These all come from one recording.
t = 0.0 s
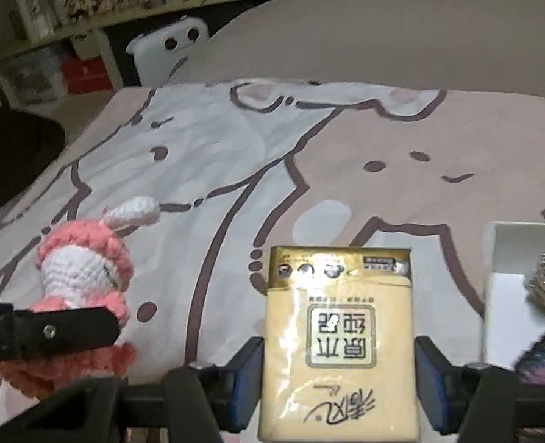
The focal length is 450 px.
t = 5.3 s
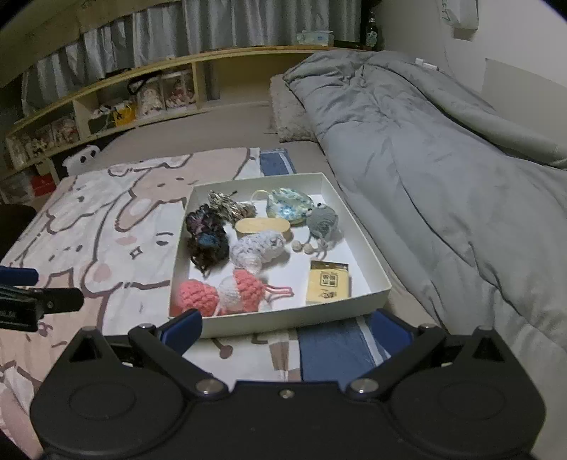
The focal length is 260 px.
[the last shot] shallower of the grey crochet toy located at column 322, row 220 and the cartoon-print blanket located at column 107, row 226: the grey crochet toy
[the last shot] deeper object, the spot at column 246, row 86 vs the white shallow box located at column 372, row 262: the spot at column 246, row 86
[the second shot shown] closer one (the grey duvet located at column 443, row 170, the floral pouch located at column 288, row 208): the grey duvet
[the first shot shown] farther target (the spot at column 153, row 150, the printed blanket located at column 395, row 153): the spot at column 153, row 150
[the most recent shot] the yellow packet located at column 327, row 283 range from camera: 13.1 in
